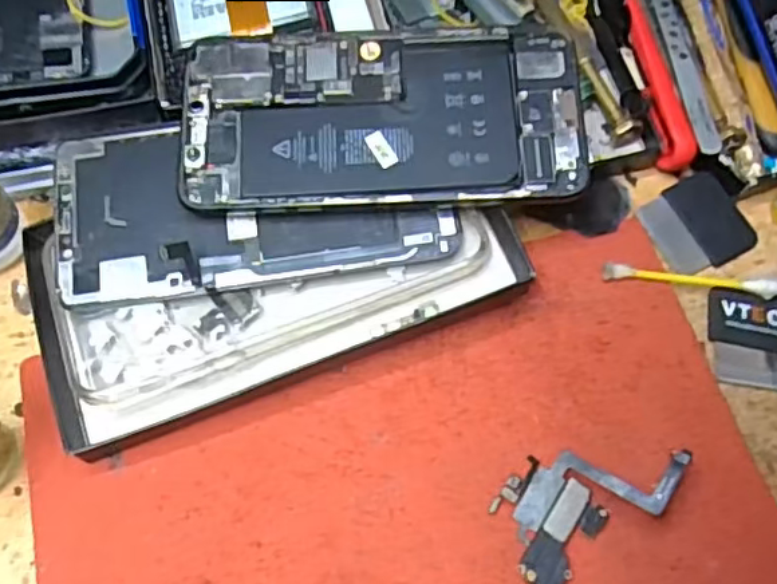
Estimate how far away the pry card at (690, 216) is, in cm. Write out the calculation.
Edge pixels: (674, 183), (725, 264)
Actual size across the view: about 4.0 cm
Size in the image = sqrt((725 - 674)^2 + (264 - 183)^2) = 96 px
Focal length: about 750 px
Depth = focal length * actual size / size in the image = 750 * 4.0 / 96 = 31.2 cm
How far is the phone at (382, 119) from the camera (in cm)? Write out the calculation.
Edge pixels: (181, 124), (580, 113)
Actual size across the view: about 15.6 cm
Size in the image = sqrt((580 - 181)^2 + (124 - 113)^2) = 399 px
Depth = focal length * actual size / size in the image = 750 * 15.6 / 399 = 29.3 cm
